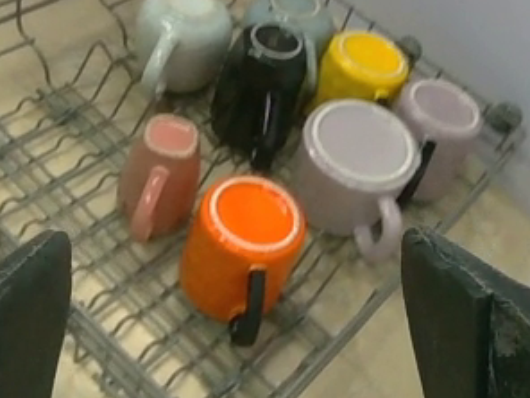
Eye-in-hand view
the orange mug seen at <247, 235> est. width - 79 mm.
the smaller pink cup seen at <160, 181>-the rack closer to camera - The smaller pink cup.
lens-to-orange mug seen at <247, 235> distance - 516 mm.
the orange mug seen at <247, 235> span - 115 mm.
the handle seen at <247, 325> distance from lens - 511 mm.
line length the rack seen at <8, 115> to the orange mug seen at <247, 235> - 288 mm.
